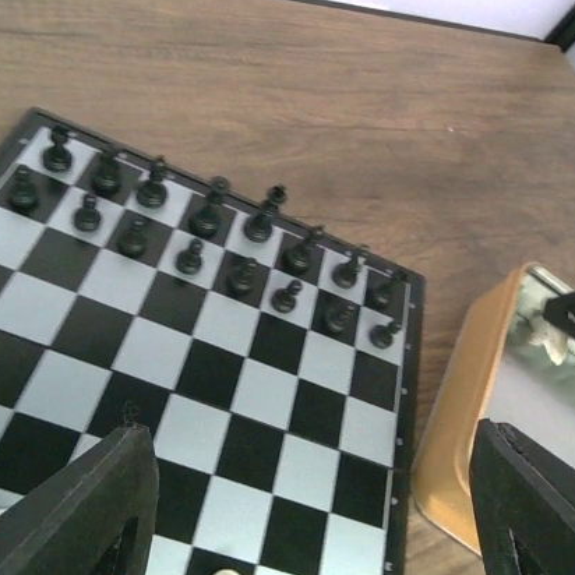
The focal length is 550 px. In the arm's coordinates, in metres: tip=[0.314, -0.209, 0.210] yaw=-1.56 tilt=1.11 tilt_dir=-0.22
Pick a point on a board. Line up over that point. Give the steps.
Board: pixel (18, 338)
Spot straight below the gripper: (143, 571)
Offset right in the image: about -0.074 m
Offset up in the image: about 0.094 m
Image right, in the arm's axes = (cos(yaw), sin(yaw)) = (cos(-1.56), sin(-1.56)) = (0.011, -1.000)
Image up, in the arm's axes = (-sin(yaw), cos(yaw)) = (1.000, 0.011)
Move = offset right * image right + offset up * image up = -0.074 * (0.011, -1.000) + 0.094 * (1.000, 0.011) = (0.093, 0.075) m
Target = tip + move = (0.314, -0.209) + (0.093, 0.075) = (0.407, -0.134) m
Length of the move = sqrt(0.093^2 + 0.075^2) = 0.119 m
Lined up before the move (within 0.02 m)? 0.119 >= 0.02, so no
